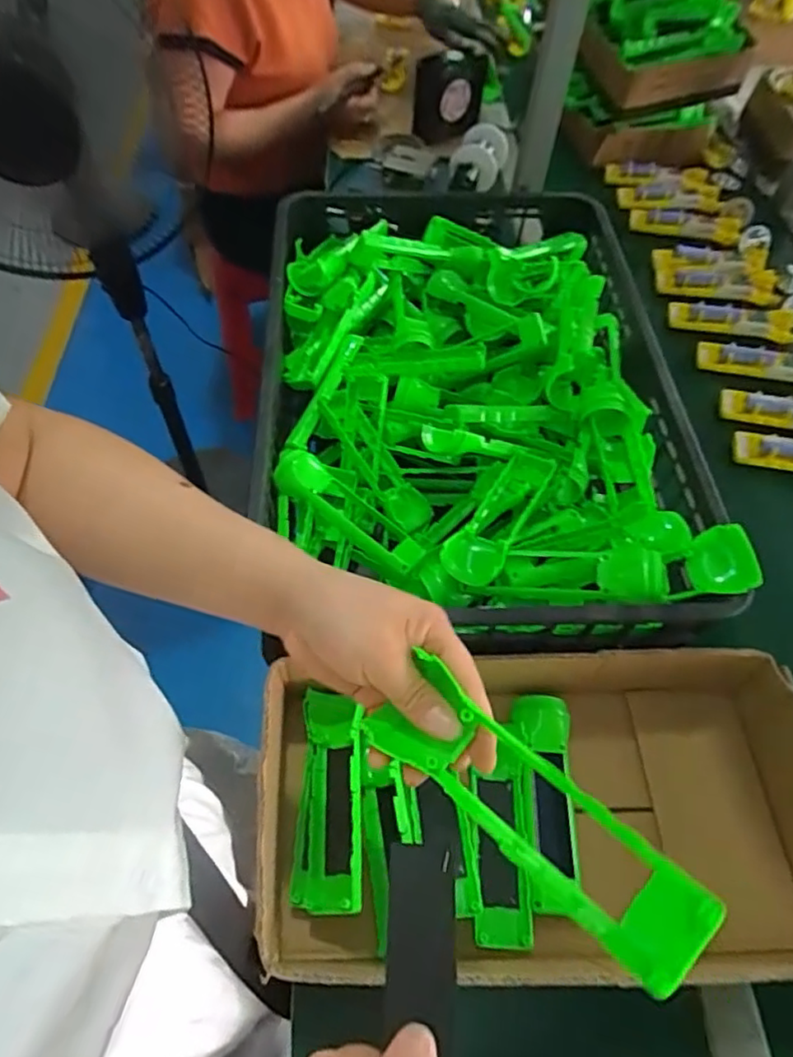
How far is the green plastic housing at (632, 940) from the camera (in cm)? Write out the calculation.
Endpoints: (380, 707), (689, 970)
Real span ≈ 18.4 cm
Apparent span = √((689 − 380)² + (970 − 707)²) = 406 px
Focal length ≈ 610 px
Distance = focal length × real span / apparent span = 610 × 18.4 / 406 = 27.6 cm
